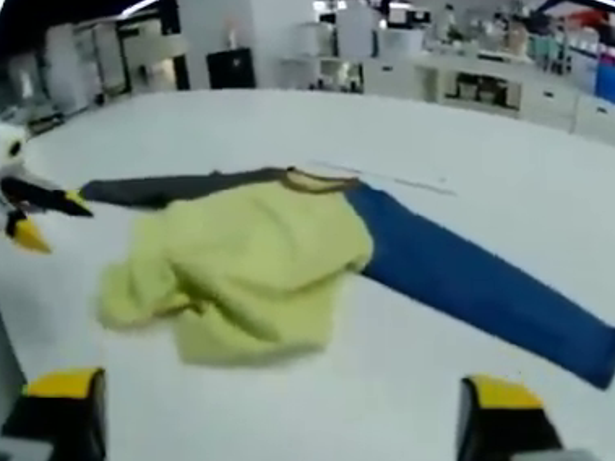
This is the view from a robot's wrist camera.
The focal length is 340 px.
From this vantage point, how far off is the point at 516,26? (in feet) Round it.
14ft
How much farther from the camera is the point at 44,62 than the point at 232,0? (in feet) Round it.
5ft
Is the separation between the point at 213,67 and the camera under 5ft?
nope
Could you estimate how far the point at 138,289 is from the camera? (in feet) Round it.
1ft
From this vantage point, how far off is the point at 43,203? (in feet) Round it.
1ft
